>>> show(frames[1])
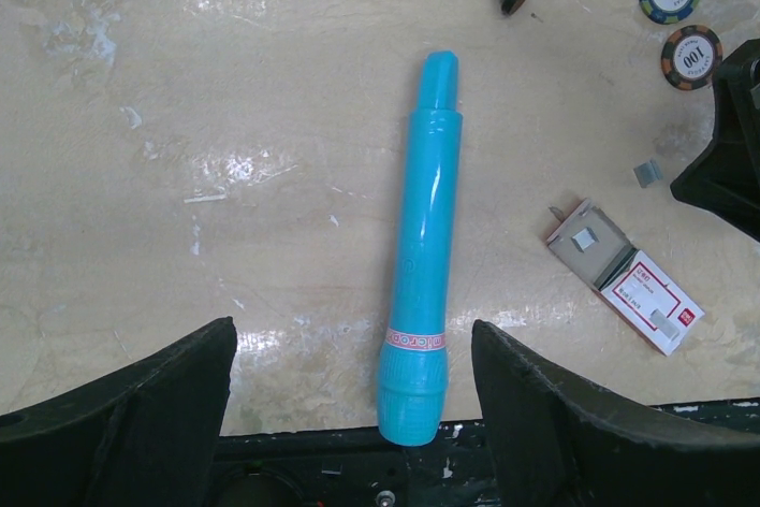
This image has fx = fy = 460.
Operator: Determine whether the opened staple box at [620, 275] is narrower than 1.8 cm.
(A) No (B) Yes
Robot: A
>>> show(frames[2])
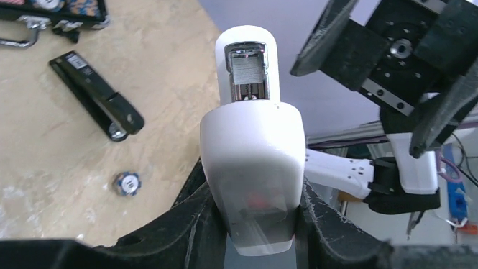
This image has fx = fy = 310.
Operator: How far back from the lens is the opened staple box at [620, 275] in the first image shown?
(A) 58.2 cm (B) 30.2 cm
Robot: B
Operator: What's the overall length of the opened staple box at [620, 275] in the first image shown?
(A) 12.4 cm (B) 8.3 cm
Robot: A
